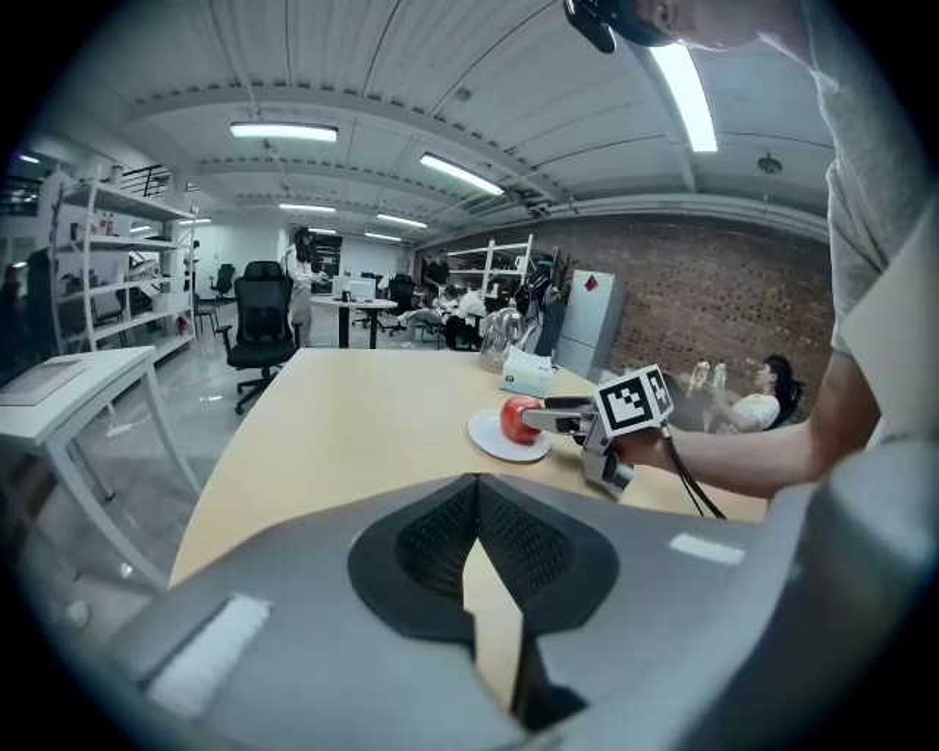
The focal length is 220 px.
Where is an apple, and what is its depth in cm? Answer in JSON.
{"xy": [517, 431], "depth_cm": 35.5}
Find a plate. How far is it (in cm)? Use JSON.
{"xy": [484, 426], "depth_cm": 40.3}
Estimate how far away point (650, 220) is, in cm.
196.7
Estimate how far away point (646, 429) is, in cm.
22.8
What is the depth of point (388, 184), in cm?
292.3
